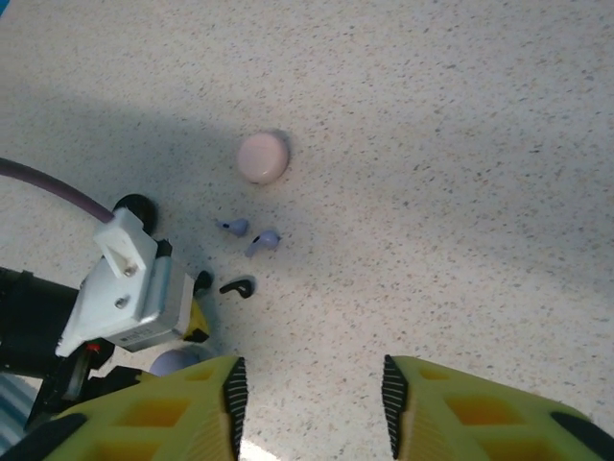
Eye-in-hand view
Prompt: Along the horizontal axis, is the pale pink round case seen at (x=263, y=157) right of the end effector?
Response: no

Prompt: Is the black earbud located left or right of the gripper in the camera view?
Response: left

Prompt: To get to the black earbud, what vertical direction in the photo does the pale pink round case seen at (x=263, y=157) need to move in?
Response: down

